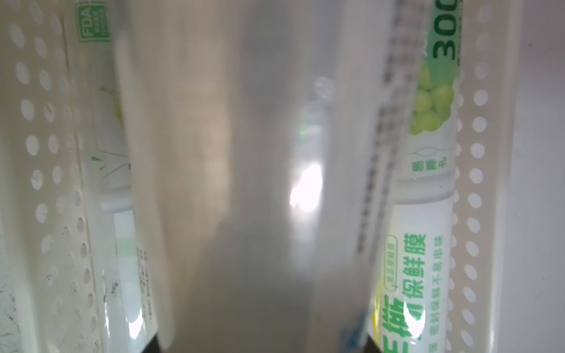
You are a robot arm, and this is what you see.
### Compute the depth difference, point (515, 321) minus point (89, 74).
16.2 centimeters

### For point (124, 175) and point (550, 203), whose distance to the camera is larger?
point (550, 203)

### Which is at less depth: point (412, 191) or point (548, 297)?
point (412, 191)

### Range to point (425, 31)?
13.9 centimeters

